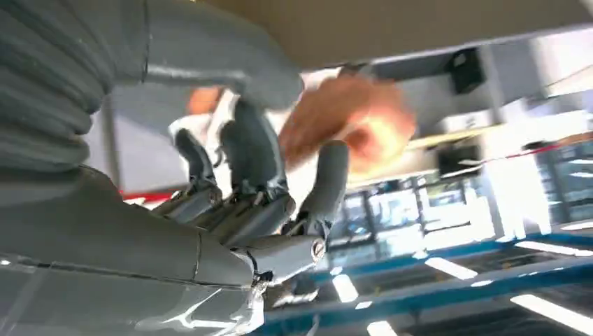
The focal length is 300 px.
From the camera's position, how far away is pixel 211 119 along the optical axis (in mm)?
878

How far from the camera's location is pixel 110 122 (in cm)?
176.7

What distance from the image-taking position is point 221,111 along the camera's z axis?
2.847ft

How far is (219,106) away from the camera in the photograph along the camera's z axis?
876mm

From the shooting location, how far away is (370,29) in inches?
10.62
